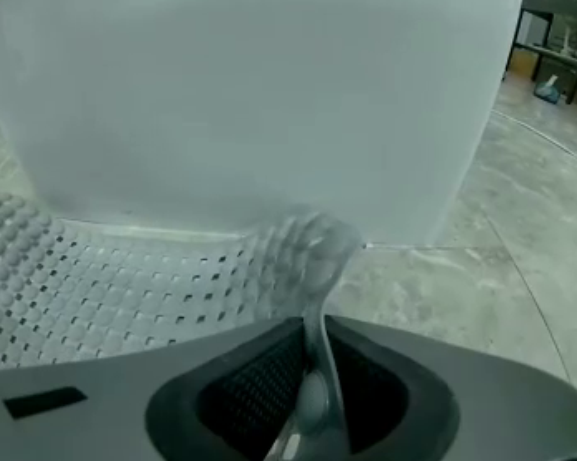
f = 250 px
Seen from the camera, pixel (237, 319) lies at a depth of 0.217 meters.
Pixel (179, 246) is more remote from the camera than pixel (387, 141) by 0.111 meters.
Of the two, pixel (378, 184) and pixel (330, 4), the farther is pixel (378, 184).
In this image, the depth of pixel (486, 55) is roughly 0.138 meters.
The estimated depth of pixel (305, 116) from the camera is 0.206 meters.
